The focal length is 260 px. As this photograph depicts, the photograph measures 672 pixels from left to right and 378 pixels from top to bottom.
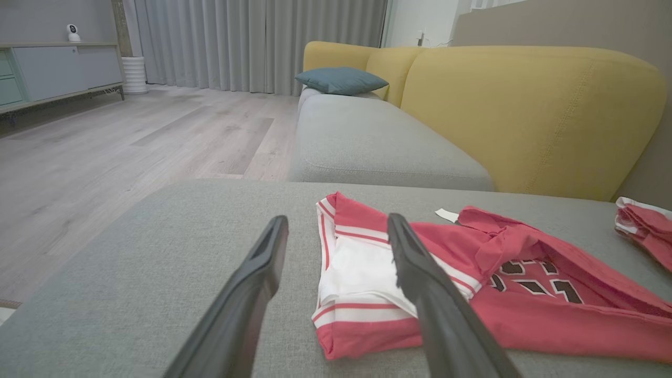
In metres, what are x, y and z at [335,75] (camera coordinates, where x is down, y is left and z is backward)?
(-0.806, 0.007, -1.649)

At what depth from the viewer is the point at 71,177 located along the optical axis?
108.8 centimetres

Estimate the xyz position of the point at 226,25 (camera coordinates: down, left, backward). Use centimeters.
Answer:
(-214.0, 134.4, -306.5)

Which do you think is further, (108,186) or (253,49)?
(253,49)

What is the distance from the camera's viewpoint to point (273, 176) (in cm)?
129.5

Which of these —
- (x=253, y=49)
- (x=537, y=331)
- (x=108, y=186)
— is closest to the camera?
(x=537, y=331)

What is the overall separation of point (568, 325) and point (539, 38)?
48.56 inches

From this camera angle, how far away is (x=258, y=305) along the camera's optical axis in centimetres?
7.3

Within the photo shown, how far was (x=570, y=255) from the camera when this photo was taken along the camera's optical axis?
0.840 ft

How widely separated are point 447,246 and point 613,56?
0.69 meters

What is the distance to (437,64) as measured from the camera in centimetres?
117.2

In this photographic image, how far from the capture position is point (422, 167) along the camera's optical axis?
0.67 metres

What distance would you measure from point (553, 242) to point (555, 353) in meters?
0.11

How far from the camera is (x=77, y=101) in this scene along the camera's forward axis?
2.19 metres

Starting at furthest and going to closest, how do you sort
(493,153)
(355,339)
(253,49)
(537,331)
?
(253,49) → (493,153) → (537,331) → (355,339)

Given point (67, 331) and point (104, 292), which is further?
point (104, 292)

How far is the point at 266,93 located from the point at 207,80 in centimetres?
78.0

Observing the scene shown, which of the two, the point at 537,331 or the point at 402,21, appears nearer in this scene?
the point at 537,331

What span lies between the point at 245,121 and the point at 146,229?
2.01 meters

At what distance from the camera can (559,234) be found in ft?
1.20

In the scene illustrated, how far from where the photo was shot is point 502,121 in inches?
29.06

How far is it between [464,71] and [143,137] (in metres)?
1.82

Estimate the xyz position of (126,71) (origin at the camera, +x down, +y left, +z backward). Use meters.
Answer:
(-1.303, 2.120, -2.488)
